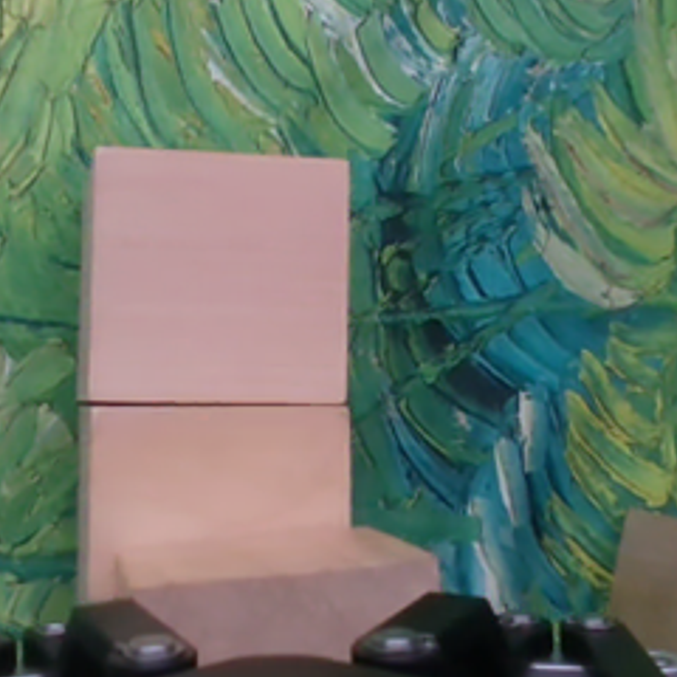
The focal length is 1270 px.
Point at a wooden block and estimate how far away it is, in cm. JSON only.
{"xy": [196, 472], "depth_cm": 28.9}
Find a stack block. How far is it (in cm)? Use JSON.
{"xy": [221, 540], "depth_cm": 28.8}
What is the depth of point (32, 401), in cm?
33.6
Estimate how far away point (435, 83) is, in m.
0.369
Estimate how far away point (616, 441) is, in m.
0.370
